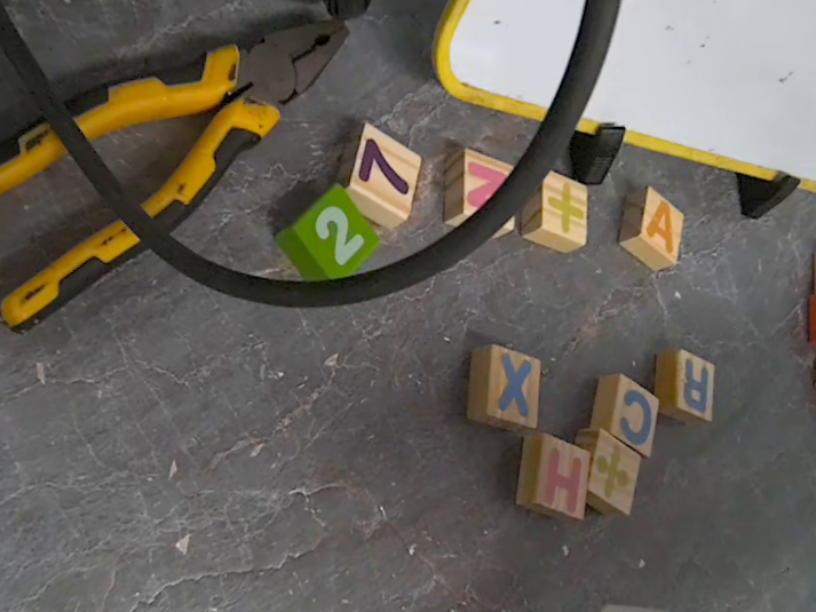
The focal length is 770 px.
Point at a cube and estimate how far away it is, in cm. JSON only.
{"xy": [331, 238], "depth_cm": 29.5}
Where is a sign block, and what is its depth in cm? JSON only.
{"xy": [385, 166], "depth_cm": 31.4}
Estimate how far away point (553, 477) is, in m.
0.340
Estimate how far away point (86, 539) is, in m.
0.249
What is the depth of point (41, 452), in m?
0.245
